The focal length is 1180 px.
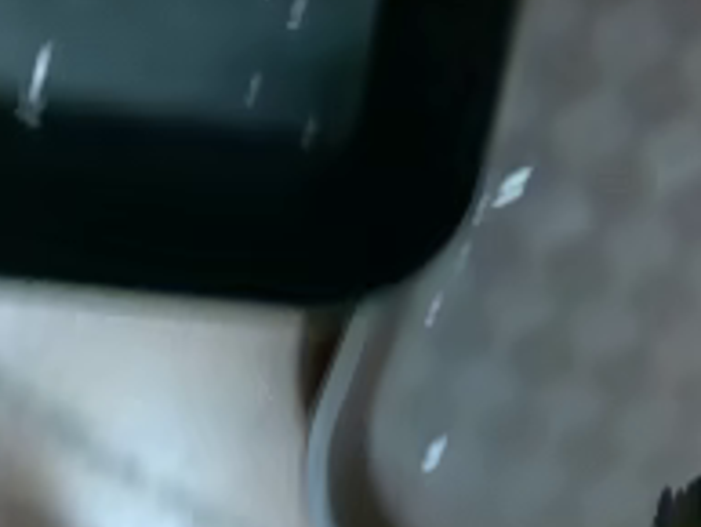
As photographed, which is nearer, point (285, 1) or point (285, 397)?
point (285, 1)

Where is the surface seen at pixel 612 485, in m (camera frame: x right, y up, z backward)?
(0.051, -0.043, -0.249)

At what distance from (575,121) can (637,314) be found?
0.041m

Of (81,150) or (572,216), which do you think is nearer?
(81,150)

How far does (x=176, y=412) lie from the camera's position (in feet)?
0.752

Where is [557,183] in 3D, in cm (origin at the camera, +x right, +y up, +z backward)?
(3.7, 1.5, -22.1)

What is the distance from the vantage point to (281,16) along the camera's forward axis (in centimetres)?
19.9

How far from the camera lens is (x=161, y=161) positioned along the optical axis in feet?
0.669

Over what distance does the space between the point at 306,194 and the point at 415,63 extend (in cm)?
3.1

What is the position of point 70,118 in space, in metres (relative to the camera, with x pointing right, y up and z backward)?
(-0.048, 0.025, -0.198)

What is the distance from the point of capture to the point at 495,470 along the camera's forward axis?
242 millimetres

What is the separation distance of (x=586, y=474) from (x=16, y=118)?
0.132m

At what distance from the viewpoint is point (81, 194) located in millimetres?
197

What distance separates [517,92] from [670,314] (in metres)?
0.055

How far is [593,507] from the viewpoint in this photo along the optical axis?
250 millimetres

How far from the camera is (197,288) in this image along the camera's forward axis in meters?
0.175

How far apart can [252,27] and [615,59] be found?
0.213 feet

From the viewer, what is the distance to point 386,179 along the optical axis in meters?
0.199

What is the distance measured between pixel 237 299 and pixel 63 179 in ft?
0.144

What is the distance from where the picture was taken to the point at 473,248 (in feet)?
0.730
